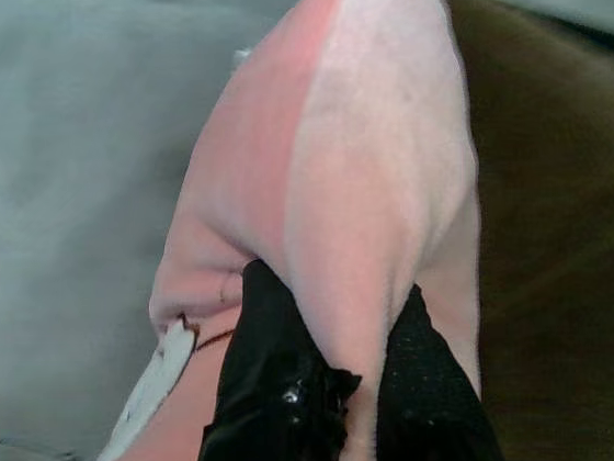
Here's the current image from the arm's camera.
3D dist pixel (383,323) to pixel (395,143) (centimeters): 3.2
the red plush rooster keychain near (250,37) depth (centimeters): red plush rooster keychain not found
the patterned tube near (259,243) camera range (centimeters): patterned tube not visible
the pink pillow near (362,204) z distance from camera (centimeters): 6.5
